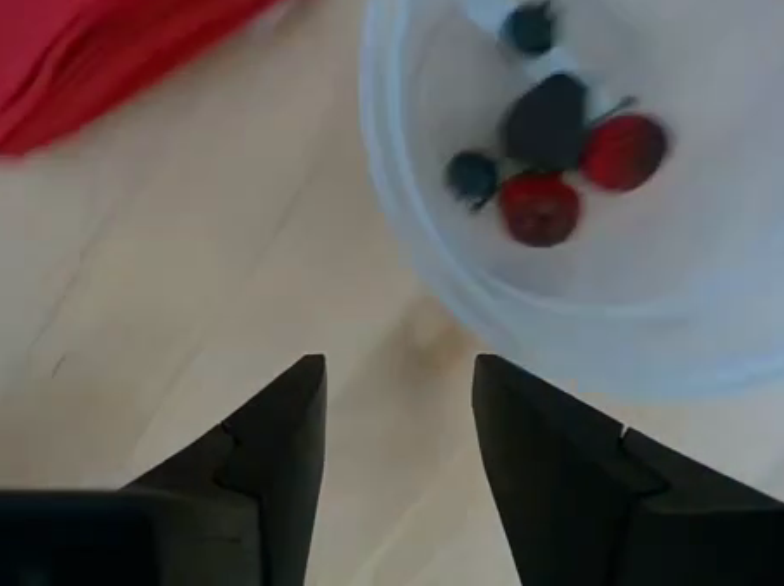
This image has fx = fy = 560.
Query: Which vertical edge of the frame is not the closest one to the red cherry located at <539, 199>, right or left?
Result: left
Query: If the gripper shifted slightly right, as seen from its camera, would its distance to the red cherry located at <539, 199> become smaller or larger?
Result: smaller
